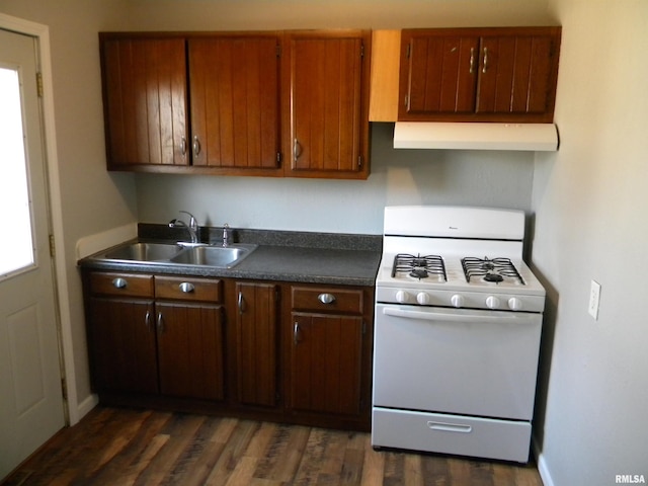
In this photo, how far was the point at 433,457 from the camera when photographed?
2.52 m

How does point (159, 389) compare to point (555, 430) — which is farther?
point (159, 389)

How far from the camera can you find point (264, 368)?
268cm

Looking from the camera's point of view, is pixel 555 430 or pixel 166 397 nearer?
pixel 555 430

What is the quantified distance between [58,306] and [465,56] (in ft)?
7.95

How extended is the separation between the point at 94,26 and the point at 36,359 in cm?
179

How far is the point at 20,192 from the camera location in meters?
2.32

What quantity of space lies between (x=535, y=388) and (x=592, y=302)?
734mm

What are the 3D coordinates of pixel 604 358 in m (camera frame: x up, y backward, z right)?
(-0.39, -1.68, 0.94)

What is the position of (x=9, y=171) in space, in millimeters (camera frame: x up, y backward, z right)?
(320, -2252, -1409)

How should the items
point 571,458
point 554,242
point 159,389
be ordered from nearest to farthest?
1. point 571,458
2. point 554,242
3. point 159,389

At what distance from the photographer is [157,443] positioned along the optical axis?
2.59 meters

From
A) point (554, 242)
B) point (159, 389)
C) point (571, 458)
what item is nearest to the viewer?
point (571, 458)

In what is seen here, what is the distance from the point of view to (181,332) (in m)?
2.71

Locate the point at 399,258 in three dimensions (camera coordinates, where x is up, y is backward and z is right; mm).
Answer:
(-86, -2742, 412)

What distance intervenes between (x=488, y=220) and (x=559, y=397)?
1011mm

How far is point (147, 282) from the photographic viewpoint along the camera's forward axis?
2.69m

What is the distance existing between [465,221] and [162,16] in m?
2.17

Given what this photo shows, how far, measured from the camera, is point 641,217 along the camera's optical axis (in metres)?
1.47

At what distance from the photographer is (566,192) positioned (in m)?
2.21

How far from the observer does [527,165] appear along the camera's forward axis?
284 centimetres

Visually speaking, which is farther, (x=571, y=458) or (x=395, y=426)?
(x=395, y=426)

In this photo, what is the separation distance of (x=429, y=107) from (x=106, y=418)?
7.97ft
